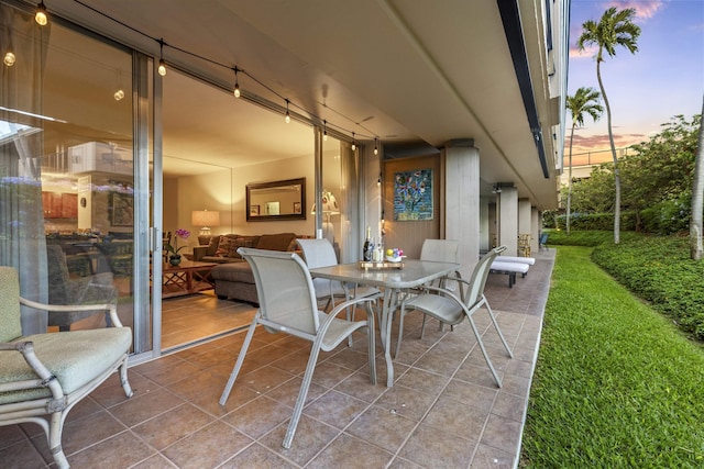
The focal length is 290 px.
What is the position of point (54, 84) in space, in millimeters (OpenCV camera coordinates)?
(-1956, -991, 1919)

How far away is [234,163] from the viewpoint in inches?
273

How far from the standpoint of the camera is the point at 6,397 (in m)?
1.12

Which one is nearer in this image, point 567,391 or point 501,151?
point 567,391

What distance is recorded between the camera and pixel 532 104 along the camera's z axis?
303 cm

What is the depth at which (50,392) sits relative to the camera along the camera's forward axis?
3.81 ft

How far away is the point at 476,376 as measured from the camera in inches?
80.8

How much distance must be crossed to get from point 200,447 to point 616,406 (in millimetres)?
2267

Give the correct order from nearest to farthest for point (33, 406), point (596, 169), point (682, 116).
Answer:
point (33, 406) < point (682, 116) < point (596, 169)

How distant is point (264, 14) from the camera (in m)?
1.73

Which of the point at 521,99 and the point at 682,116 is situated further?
the point at 682,116

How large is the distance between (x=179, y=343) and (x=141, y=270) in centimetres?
77

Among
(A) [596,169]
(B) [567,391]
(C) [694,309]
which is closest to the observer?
(B) [567,391]

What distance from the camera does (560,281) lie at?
234 inches

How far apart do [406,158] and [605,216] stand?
729 inches

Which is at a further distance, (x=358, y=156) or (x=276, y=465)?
(x=358, y=156)

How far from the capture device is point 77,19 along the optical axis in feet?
6.67

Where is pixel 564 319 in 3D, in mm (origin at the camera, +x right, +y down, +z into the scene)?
(2505, 997, 3436)

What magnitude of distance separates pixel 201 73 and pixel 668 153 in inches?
556

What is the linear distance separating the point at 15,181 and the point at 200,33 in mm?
1586

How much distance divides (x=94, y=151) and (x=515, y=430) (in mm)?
3263

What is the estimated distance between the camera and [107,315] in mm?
2111

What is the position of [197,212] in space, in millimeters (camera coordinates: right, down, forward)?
(-3849, -548, 7270)
